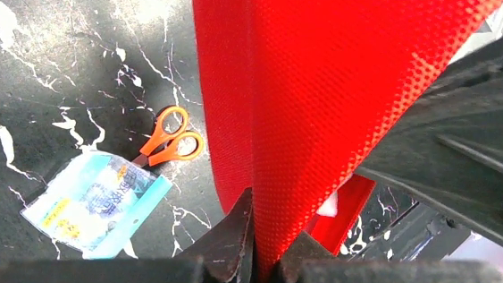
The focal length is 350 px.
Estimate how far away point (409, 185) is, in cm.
11.7
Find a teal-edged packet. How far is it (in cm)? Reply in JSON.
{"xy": [100, 198], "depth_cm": 24.5}
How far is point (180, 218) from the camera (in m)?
0.295
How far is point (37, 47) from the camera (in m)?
0.223
